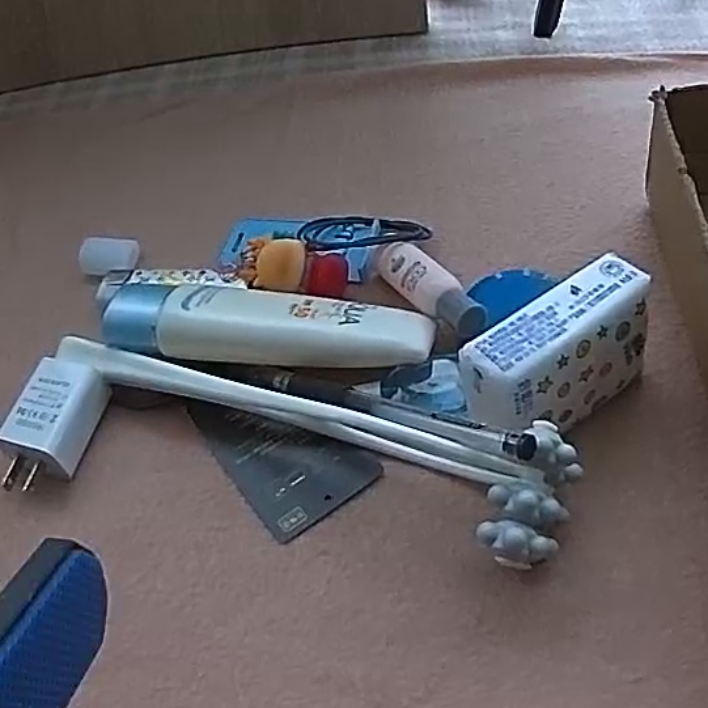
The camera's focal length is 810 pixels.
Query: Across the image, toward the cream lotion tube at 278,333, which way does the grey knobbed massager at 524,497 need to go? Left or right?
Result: left
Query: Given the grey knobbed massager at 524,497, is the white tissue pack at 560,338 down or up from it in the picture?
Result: up
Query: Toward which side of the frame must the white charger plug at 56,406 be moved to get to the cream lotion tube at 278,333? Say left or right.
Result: right
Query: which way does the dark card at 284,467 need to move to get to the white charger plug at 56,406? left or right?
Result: left
